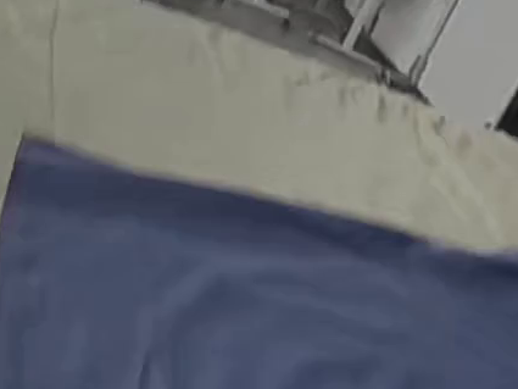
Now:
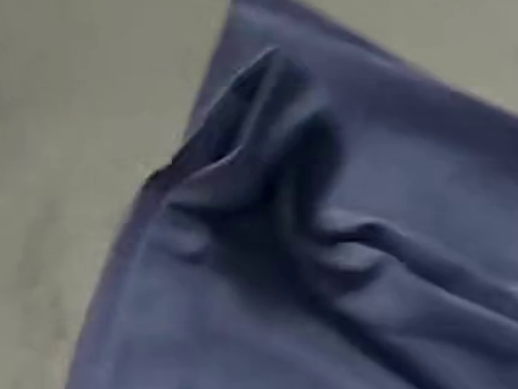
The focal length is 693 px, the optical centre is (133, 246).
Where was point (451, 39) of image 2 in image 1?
[168, 147]
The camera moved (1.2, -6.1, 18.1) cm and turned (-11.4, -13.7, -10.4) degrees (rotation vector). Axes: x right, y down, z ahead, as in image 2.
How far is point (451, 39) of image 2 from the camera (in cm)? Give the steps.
Match in image 1: (168, 147)
Lens distortion: too large to triangulate
Depth ≈ 34.1 cm
